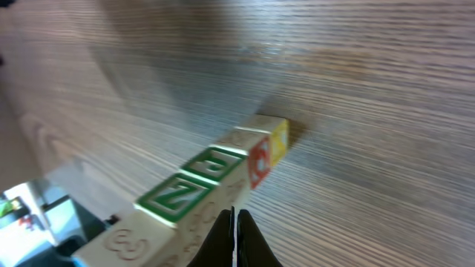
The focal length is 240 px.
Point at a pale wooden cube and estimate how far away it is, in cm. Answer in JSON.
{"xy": [271, 125], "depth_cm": 17.6}
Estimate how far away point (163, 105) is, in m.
0.27
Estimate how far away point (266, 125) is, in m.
0.18
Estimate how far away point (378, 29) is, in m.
0.13
